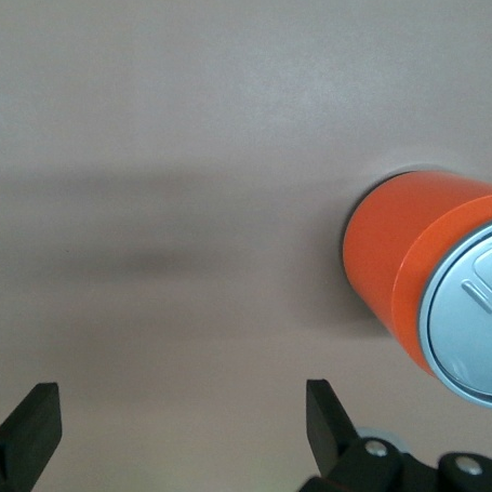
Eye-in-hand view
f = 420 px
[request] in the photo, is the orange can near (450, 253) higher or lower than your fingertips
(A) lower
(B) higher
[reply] B
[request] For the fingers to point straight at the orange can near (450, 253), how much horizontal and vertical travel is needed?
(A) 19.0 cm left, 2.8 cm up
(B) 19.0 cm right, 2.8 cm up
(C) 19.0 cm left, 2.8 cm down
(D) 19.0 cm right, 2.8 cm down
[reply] B
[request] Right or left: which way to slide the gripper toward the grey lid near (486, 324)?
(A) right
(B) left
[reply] A
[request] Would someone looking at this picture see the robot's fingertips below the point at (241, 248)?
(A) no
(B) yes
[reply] B
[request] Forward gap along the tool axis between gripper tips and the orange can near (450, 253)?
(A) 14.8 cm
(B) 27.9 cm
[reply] A
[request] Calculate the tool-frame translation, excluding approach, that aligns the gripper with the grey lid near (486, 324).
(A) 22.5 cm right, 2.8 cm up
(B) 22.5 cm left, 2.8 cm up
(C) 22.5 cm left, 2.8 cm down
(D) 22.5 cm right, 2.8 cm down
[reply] D
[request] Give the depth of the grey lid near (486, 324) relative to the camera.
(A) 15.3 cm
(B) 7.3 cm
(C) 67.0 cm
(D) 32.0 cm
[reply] D
